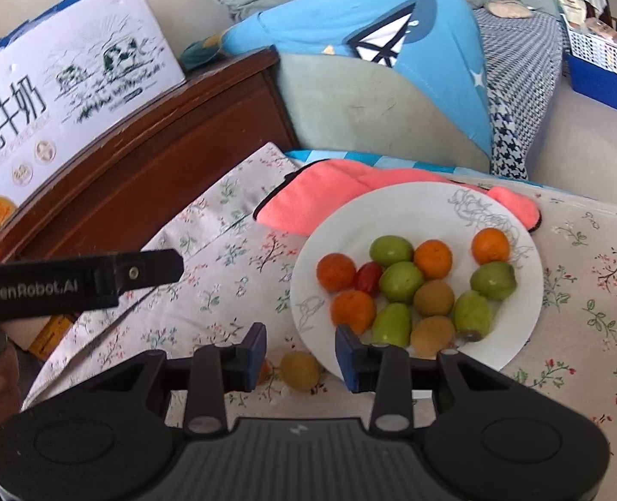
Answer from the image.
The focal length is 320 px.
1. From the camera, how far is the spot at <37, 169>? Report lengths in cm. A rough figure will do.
28 cm
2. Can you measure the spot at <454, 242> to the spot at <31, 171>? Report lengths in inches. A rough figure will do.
19 in
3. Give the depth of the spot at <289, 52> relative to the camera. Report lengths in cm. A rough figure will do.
40 cm
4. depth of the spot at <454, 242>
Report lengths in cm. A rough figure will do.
25 cm
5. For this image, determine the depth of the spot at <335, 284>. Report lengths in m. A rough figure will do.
0.24 m
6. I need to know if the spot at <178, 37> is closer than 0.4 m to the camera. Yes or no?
no
